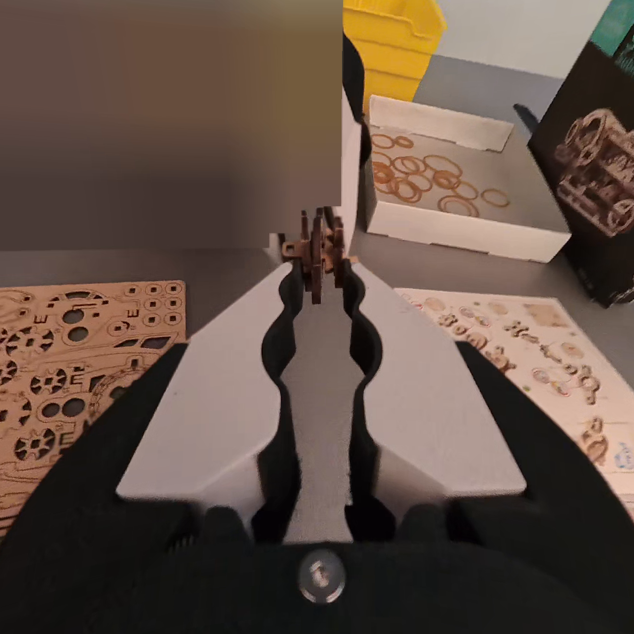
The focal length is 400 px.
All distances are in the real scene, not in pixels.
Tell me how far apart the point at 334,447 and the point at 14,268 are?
0.745 feet

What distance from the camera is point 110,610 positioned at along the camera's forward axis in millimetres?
50

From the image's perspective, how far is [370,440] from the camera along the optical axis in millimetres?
73

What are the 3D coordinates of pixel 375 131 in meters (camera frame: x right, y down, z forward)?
(0.067, -0.208, 0.432)

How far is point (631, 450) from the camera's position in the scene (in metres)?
0.23

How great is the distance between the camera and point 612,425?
0.24 metres

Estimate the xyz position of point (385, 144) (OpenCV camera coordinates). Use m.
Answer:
(0.076, -0.189, 0.421)

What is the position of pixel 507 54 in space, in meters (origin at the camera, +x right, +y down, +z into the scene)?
(1.272, -1.748, 2.520)

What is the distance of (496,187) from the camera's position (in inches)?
15.97

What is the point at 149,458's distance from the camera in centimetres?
7.1

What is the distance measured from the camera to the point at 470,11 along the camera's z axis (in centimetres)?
232.7

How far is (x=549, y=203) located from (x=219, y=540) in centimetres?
39.8

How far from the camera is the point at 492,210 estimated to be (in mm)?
381

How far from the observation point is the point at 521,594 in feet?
0.16

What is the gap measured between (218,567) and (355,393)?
0.630ft
